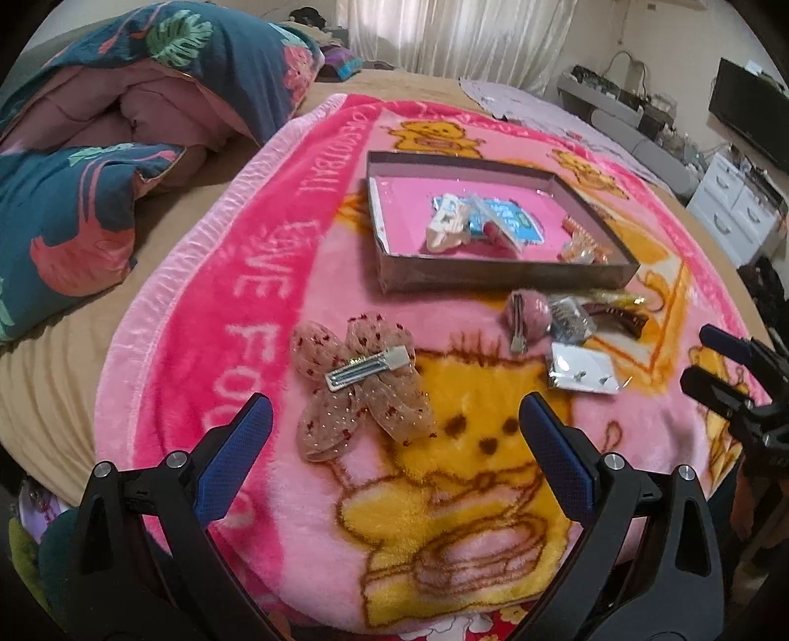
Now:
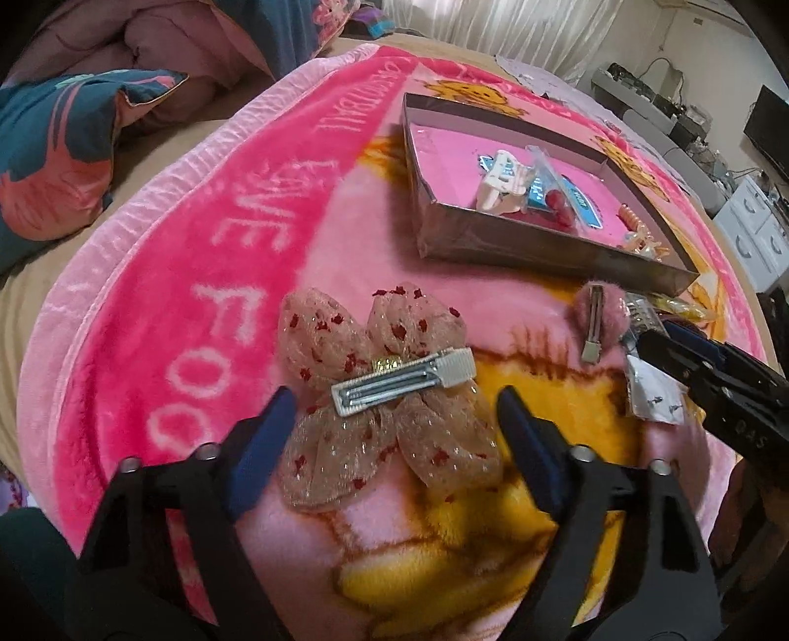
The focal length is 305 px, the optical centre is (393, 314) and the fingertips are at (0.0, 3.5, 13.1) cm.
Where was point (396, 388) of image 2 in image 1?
[362, 372]
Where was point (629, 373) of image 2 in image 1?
[551, 357]
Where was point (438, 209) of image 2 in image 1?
[388, 259]
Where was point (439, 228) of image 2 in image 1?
[392, 271]
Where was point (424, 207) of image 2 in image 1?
[380, 257]
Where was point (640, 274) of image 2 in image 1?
[578, 276]
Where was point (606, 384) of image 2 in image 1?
[537, 367]
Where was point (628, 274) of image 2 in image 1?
[565, 278]
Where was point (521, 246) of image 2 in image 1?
[461, 273]
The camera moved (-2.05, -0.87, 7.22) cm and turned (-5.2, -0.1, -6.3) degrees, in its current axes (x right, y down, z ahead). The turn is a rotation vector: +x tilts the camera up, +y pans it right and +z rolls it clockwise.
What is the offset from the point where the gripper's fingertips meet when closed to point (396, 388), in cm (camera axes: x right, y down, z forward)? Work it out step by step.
In image 1: (362, 372)
Lens distortion: small
With the camera's turn undone = (362, 372) rotated by (5.2, 0.1, 6.3) degrees = (358, 340)
Shift in y = 340 − 388 = -48 px
Pixels from centre = 340 − 314 = 26 px
Depth = (focal length × move down − pixels from centre × move ahead) ÷ shift = (305 × (-0.87) − 26 × 7.22) ÷ (-48) = (-265.35 − 187.72) ÷ (-48) = -453.07 ÷ (-48) = 9.4 cm
Right of the camera = (x − centre x) × depth ÷ focal length = (396 − 393) × 9.4 ÷ 305 = 0.1 cm
Down from the camera = (y − centre y) × depth ÷ focal length = (388 − 314) × 9.4 ÷ 305 = 2.3 cm
Offset = (right, down, depth) − fingertips = (0.1, 2.3, 9.4) − (0.0, 3.5, 13.1) = (0.1, -1.2, -3.7) cm
Between the fingers? no
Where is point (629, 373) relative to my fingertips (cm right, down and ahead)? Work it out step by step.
In image 1: (551, 357)
Lens distortion: too large to triangulate
Depth by eye ≈ 13.5 cm
Right of the camera ≈ 13.7 cm
Down from the camera ≈ 3.5 cm
Offset = (right, down, depth) − fingertips = (13.7, 3.5, 13.5) − (0.0, 3.5, 13.1) = (13.7, 0.0, 0.4) cm
Between the fingers? no
